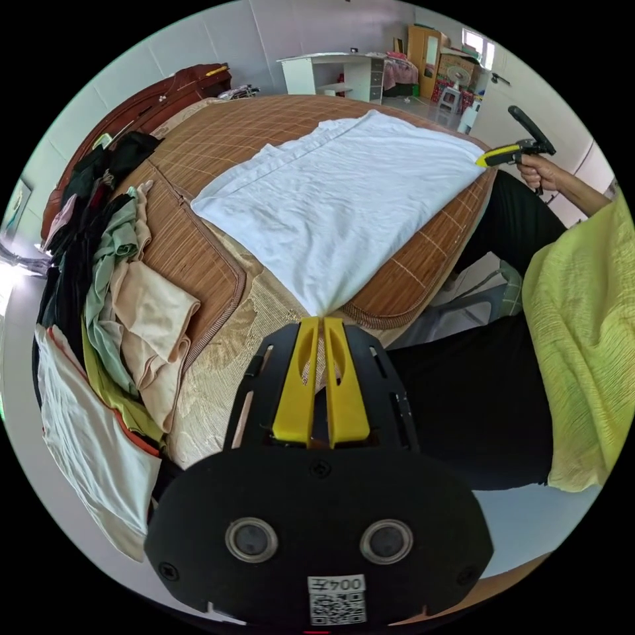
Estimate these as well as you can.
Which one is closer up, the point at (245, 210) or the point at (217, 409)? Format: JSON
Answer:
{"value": "point at (217, 409)"}
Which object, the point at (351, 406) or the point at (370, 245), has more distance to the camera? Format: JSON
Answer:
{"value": "point at (370, 245)"}
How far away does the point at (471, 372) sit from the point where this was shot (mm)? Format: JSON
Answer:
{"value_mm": 173}
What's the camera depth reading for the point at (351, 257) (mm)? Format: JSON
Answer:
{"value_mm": 203}
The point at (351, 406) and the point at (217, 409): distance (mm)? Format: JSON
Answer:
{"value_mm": 183}
